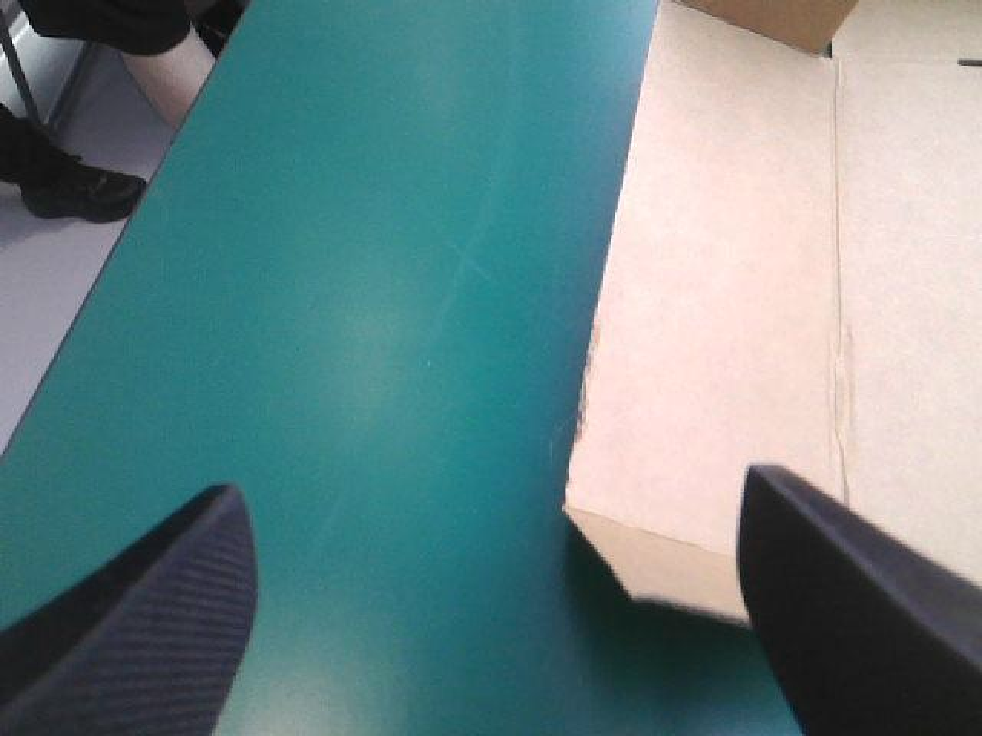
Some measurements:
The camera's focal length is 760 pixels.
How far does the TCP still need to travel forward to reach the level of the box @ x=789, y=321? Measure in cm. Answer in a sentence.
The fingertips would draw level with the box @ x=789, y=321 after a forward move of 19.6cm.

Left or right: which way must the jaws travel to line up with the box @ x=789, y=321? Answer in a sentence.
The side of the gripper that the box @ x=789, y=321 is on is the right.

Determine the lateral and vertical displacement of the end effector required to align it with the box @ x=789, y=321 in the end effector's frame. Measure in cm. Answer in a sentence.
Aligning the claw with the box @ x=789, y=321 in the tool frame takes 12.7cm right and 3.7cm down.

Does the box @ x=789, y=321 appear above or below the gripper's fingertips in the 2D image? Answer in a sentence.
In the 2D image, the box @ x=789, y=321 is above the gripper's fingertips.

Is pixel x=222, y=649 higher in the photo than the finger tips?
No.

